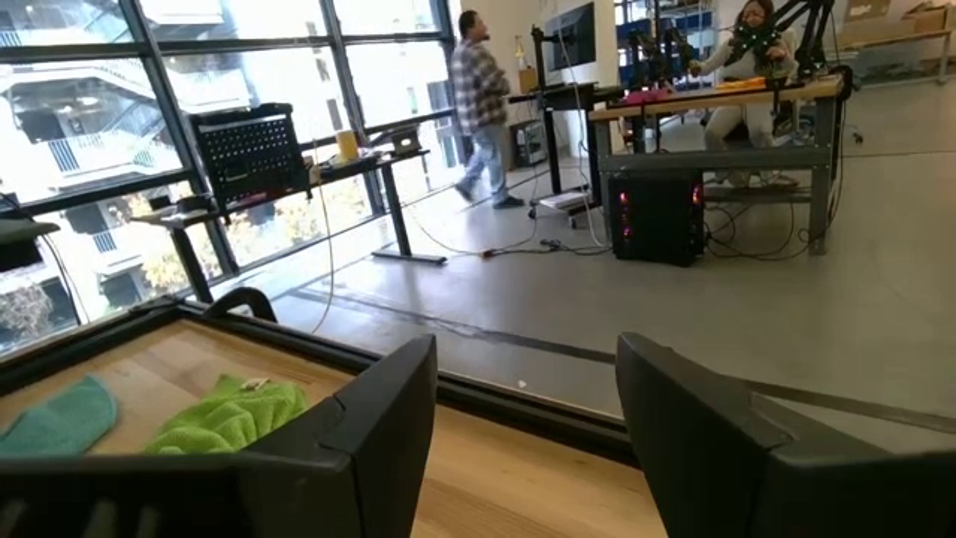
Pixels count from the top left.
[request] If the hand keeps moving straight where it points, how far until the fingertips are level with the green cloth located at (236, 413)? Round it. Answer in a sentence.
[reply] Depth-wise, along the approach, the green cloth located at (236, 413) lies in front of the fingers by 23 cm.
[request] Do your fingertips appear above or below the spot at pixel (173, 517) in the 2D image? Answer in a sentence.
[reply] In the 2D image, the fingertips are above the spot at pixel (173, 517).
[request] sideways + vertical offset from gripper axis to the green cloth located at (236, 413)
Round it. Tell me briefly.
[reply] Go 21 cm left and 19 cm down.
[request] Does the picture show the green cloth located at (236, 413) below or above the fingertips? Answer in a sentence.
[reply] In the picture, the green cloth located at (236, 413) is below the fingertips.
